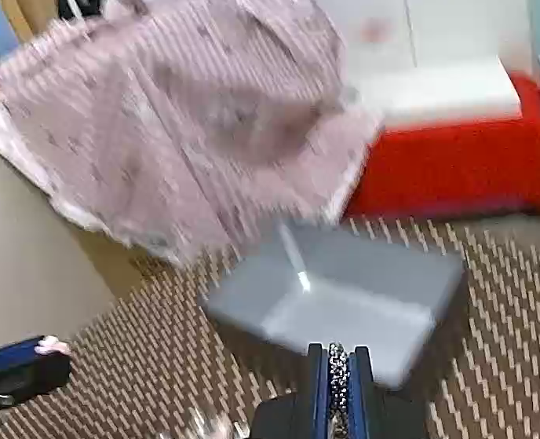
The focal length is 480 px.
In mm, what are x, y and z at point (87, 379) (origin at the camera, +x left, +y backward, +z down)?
(161, -384, 135)

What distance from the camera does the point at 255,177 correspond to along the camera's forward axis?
1.103 meters

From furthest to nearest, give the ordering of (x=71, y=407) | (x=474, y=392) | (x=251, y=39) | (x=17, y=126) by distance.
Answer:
(x=251, y=39) > (x=17, y=126) > (x=71, y=407) > (x=474, y=392)

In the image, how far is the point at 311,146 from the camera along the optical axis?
1.284m

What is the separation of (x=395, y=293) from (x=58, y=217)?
106.1 centimetres

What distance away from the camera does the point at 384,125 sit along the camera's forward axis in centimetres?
125.1

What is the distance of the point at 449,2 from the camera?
127.3 cm

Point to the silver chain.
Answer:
(337, 381)

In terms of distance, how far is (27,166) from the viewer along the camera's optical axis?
99.3 centimetres

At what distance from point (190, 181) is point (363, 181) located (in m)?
0.585

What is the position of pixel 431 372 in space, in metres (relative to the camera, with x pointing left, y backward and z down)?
(-0.089, -0.251, 0.086)

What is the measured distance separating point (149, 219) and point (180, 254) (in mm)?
100

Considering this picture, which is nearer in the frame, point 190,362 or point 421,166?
point 190,362

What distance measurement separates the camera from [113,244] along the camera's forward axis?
3.826ft

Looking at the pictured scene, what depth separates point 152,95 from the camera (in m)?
0.833

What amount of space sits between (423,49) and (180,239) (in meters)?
0.964

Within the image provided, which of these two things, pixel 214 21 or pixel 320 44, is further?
pixel 320 44

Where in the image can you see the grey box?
(336,302)

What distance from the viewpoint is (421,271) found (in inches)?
10.65
